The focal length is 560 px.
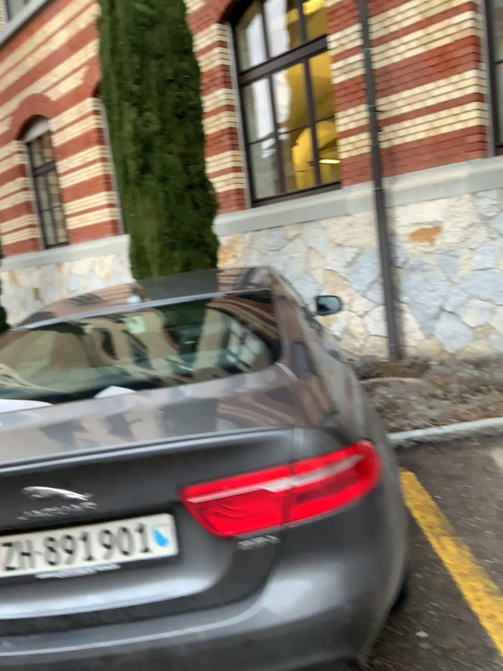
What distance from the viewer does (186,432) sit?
137 cm

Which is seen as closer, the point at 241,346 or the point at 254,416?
the point at 254,416

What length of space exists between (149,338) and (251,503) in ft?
2.94

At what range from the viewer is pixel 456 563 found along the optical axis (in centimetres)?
237

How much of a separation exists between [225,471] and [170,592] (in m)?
0.33

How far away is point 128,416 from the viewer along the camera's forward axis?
1.45 meters

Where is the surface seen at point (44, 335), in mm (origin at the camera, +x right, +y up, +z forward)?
(-812, -29, 2205)

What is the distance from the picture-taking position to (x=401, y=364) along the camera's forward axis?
15.3ft

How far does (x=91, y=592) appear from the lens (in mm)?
1380

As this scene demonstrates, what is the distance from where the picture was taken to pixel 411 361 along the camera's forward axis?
185 inches

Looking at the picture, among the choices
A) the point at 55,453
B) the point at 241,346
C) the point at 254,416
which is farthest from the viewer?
the point at 241,346

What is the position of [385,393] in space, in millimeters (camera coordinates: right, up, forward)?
(1008, -486, 4176)

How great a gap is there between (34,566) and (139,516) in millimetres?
303

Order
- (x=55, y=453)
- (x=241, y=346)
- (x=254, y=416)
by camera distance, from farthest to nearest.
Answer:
(x=241, y=346), (x=254, y=416), (x=55, y=453)

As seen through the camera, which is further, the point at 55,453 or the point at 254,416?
the point at 254,416

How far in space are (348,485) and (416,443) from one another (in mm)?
2426

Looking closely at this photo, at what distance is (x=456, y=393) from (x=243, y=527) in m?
3.17

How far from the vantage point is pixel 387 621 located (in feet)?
6.88

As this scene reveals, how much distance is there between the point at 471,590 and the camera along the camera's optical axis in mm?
2186

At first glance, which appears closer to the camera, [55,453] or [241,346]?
[55,453]

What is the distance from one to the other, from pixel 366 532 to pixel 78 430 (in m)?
0.82

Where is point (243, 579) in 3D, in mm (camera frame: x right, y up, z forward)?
(-16, -612, 1361)

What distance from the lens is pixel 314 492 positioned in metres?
1.38
